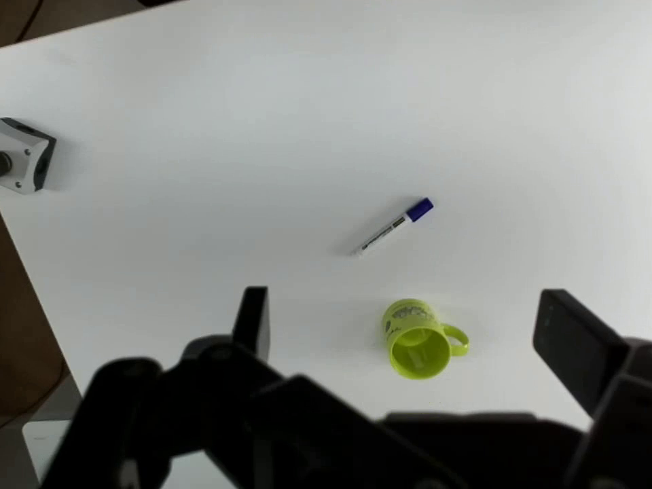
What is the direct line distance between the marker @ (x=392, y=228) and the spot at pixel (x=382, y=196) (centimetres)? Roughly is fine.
About 5 centimeters.

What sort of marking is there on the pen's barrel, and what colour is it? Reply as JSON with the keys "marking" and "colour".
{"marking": "printed text", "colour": "black"}

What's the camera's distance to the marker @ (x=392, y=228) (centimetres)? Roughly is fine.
About 73 centimeters.

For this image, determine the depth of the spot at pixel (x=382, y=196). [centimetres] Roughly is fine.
About 72 centimeters.

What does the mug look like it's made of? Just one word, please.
Ceramic

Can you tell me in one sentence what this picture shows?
A robot's black gripper hovers over a white table holding a lime-green mug and a white marker with a blue cap, with part of a grey and black device at the left edge.

